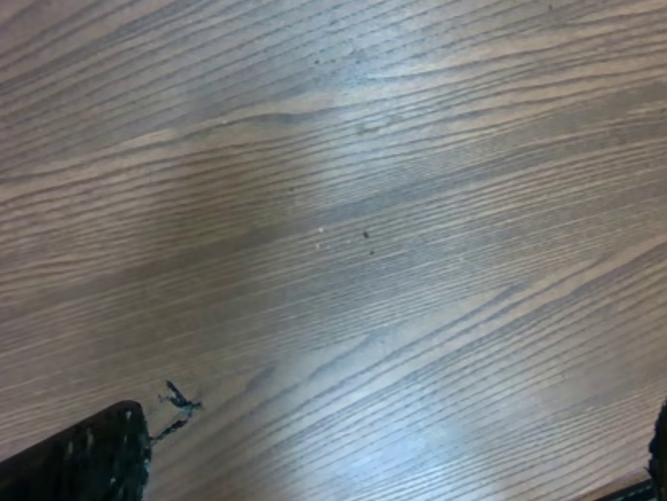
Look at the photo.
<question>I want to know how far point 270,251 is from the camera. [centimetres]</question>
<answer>Its depth is about 34.5 cm.</answer>
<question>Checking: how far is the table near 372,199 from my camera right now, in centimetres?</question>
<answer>Somewhere near 34.1 cm.</answer>
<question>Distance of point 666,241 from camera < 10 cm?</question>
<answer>Nope</answer>
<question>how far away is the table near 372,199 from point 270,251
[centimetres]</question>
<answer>That's roughly 7.4 cm.</answer>
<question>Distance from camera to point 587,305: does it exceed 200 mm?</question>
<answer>Yep</answer>
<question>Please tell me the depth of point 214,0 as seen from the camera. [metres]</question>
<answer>About 0.312 m.</answer>
